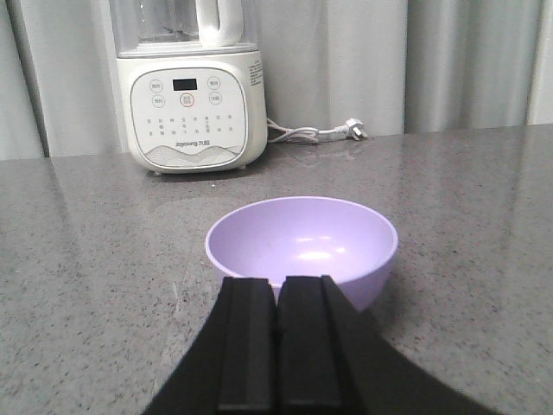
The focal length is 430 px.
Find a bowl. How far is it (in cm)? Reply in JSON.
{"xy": [273, 239], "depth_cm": 35.1}
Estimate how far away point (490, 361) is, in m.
0.26
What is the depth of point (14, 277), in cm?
38.5
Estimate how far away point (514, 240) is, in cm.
39.5
